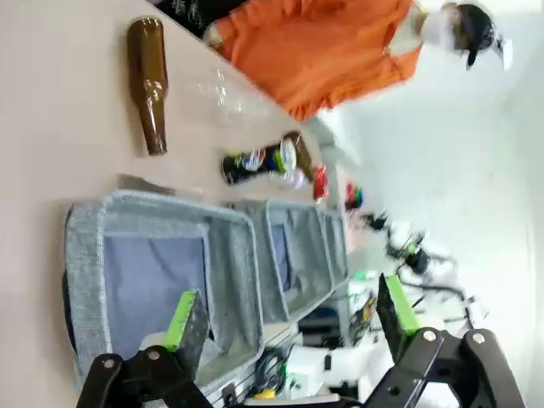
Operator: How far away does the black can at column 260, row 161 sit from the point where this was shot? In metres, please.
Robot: 0.561 metres or so.
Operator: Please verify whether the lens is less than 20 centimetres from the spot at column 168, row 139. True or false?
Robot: false
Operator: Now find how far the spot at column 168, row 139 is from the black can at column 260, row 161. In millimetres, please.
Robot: Around 171 millimetres.
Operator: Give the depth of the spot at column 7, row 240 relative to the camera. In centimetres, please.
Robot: Approximately 22.2 centimetres.
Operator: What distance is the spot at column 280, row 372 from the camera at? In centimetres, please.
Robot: About 92.2 centimetres from the camera.
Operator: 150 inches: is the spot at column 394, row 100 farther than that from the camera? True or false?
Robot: false
